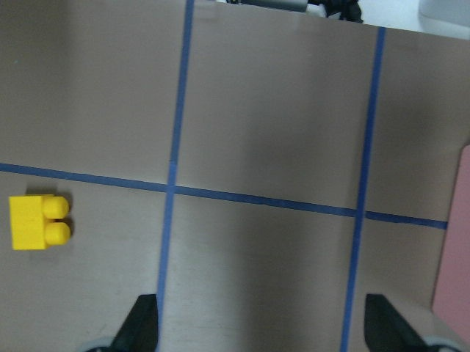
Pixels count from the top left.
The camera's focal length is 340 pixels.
**Which direction and how far sideways to align the fingertips with the block at column 37, row 230?**
Roughly 24.7 centimeters left.

**Question for the scene: gripper goes 10 centimeters ahead in its facing direction — is the block at column 37, row 230 still beyond it? True or false?**
True.

